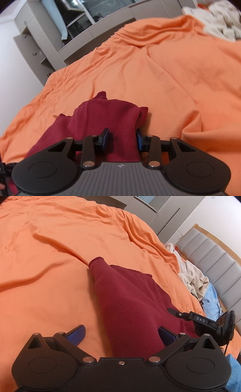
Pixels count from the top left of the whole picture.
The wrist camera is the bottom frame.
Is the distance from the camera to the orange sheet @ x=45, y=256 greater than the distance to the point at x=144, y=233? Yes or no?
no
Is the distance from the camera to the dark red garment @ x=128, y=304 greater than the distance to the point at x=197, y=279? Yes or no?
no
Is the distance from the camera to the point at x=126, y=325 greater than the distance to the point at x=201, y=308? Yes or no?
no
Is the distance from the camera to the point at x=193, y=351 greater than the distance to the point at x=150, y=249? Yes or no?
no
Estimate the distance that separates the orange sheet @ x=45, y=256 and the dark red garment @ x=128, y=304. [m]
0.205m
